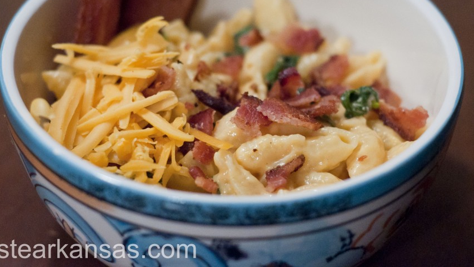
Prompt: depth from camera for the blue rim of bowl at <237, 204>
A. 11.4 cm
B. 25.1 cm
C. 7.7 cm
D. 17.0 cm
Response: B

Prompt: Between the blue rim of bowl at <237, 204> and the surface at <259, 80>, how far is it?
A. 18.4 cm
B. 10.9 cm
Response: B

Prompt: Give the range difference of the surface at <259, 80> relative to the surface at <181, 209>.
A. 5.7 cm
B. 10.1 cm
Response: B

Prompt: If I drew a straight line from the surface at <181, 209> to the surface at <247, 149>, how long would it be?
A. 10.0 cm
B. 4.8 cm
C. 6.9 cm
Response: B

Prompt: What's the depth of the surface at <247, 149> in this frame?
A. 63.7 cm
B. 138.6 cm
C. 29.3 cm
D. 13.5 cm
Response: C

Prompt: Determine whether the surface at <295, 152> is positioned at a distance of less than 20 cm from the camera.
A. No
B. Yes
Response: A

